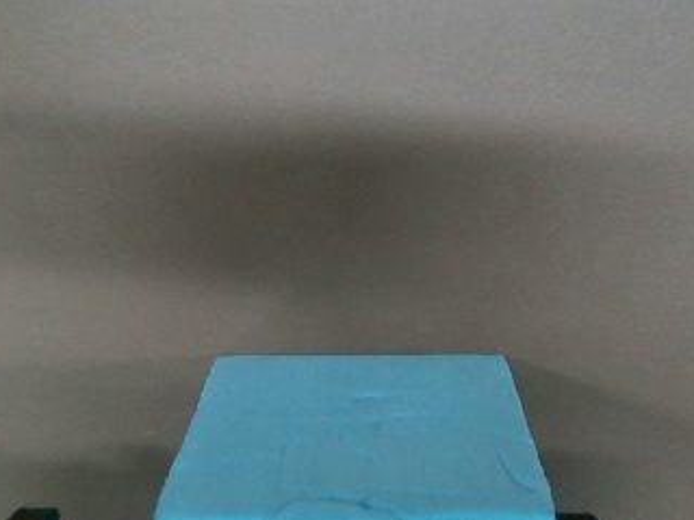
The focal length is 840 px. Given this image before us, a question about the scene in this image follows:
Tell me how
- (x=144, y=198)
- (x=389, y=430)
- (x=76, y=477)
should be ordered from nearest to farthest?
(x=389, y=430) < (x=144, y=198) < (x=76, y=477)

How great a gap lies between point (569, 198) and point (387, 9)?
5.2cm

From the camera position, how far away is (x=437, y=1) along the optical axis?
0.157 m

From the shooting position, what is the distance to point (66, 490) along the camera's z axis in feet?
0.627

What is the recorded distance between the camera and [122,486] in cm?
19.1

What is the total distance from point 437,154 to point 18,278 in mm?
90

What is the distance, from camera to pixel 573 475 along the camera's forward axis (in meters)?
0.187

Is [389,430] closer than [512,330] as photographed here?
Yes

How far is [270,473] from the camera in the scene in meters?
0.136

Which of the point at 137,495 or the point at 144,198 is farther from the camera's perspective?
the point at 137,495

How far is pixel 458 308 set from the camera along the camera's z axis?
17.6 cm

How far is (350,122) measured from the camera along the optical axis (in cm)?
16.4

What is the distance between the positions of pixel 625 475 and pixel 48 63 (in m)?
0.149

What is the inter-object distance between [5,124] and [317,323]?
0.074m

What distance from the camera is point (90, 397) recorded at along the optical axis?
184 millimetres

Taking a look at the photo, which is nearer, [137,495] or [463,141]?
[463,141]

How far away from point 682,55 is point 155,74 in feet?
0.334

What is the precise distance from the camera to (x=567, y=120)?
163 mm

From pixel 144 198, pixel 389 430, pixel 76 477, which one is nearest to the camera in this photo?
pixel 389 430

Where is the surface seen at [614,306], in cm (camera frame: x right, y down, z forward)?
(5.6, 1.0, 17.4)

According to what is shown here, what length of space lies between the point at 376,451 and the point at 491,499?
0.022 meters

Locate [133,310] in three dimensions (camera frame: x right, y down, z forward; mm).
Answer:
(-45, 10, 178)

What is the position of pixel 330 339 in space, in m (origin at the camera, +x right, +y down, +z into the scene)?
(-0.003, 0.016, 0.178)
